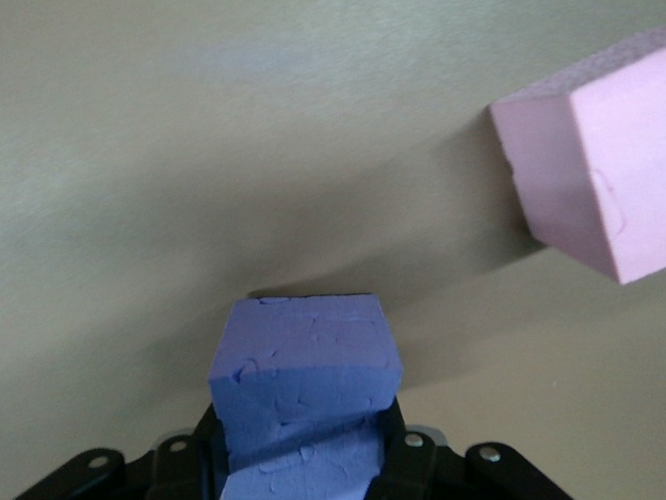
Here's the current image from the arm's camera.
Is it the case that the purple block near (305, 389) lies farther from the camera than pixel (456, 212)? no
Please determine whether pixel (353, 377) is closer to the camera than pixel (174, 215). yes
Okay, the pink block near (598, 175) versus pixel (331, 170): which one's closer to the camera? the pink block near (598, 175)
